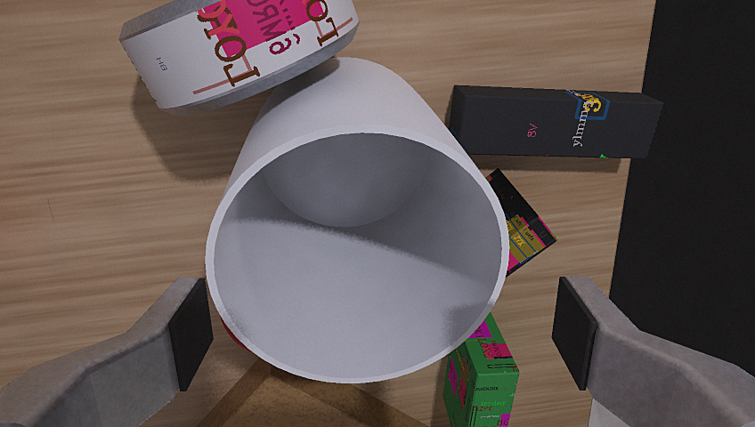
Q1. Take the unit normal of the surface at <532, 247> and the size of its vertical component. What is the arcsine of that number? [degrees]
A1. 90

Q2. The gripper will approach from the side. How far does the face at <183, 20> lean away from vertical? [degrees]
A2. 78

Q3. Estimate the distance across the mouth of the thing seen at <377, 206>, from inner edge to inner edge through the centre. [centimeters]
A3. 9.2

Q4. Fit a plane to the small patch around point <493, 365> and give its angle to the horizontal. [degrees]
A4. 90

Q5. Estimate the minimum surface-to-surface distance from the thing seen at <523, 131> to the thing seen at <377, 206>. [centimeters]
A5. 0.7

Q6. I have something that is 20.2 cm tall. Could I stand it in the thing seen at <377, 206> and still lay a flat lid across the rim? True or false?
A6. false

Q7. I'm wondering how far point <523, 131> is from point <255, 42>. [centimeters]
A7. 14.2

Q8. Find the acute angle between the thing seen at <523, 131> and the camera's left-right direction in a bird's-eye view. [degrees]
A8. 4

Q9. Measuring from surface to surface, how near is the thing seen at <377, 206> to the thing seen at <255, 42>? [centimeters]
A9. 0.9

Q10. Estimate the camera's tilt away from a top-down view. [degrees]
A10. 27

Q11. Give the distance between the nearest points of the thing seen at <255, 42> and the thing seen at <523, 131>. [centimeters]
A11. 6.3

